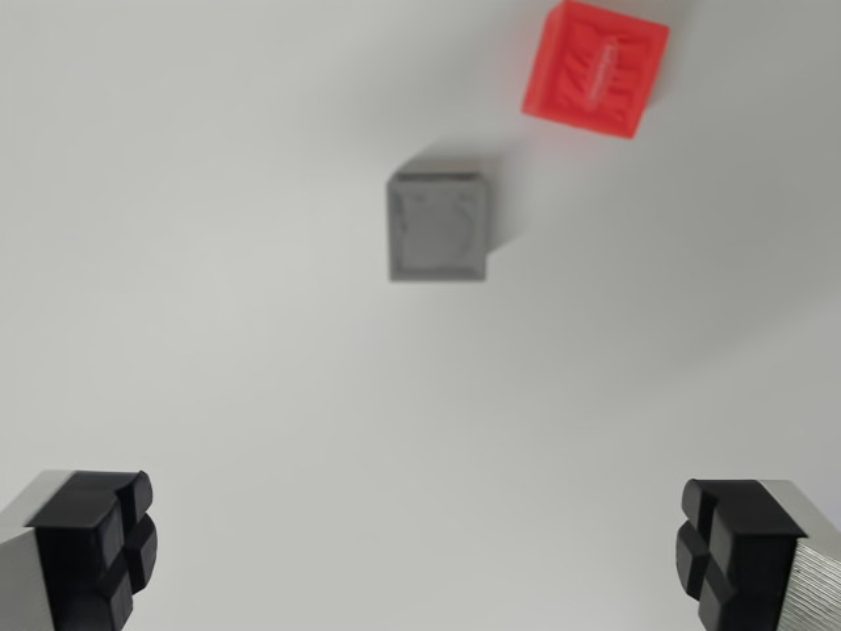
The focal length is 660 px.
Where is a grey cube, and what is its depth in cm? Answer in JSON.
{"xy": [439, 213], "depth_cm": 35.6}
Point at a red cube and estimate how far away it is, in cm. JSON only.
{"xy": [597, 62], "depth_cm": 33.2}
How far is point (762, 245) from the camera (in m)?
0.41
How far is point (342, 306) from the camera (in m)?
0.42
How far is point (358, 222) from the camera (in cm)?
40.9
